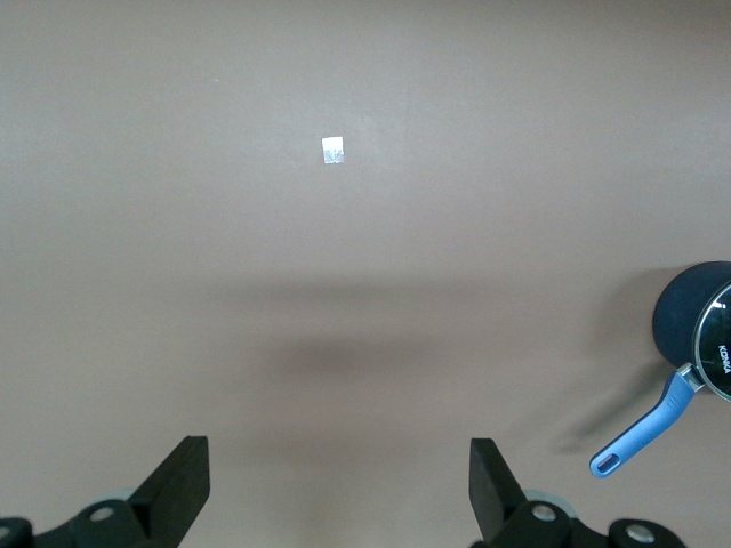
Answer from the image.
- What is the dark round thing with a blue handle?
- It looks like a small pan or pot, partly cut off by the edge of the photo.
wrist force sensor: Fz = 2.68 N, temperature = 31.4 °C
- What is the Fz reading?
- 2.68 N
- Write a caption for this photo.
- A robot gripper's view of a plain surface with a blue-handled pan at the right edge and a small pale square.
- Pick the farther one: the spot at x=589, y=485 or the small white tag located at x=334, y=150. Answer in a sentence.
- Seen from the camera, of the spot at x=589, y=485 and the small white tag located at x=334, y=150 the further one is the spot at x=589, y=485.
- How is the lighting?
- Soft and dim, with blurry shadows
